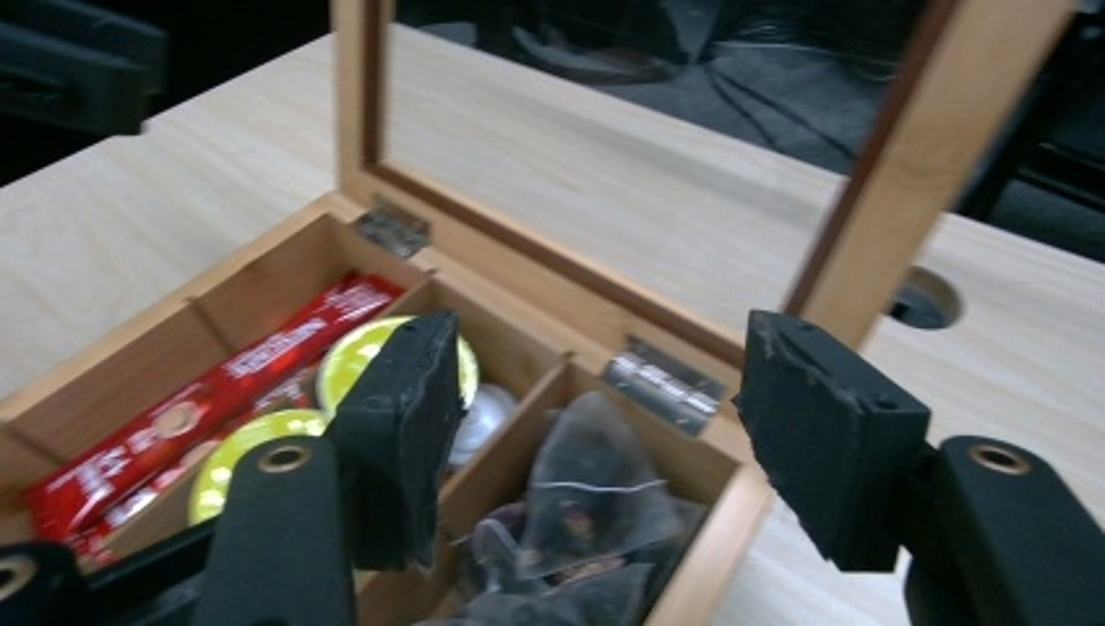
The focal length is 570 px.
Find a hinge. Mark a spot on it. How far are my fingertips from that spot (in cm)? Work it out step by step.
Where the fingertips would meet: at (596, 345), depth ≈ 11.2 cm
Hinge: at (668, 387), depth ≈ 19.3 cm
Ahead = object depth - fingertip depth = 19.3 - 11.2 = 8.1 cm
Right of the fingertips ≈ 3.1 cm
Down from the fingertips ≈ 1.9 cm
Distance = sqrt(ahead^2 + right^2 + down^2) = sqrt(8.1^2 + 3.1^2 + 1.9^2) = 8.9 cm
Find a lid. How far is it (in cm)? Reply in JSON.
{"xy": [684, 220], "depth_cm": 18.6}
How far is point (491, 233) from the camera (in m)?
0.224
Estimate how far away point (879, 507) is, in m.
0.070
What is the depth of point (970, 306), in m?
0.306
